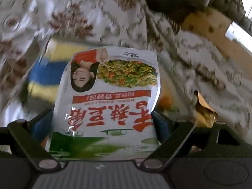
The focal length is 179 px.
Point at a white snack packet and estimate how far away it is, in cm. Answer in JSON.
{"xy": [111, 92], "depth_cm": 14.4}
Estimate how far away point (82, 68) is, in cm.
16.3
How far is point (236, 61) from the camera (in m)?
0.521
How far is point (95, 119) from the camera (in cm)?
13.0
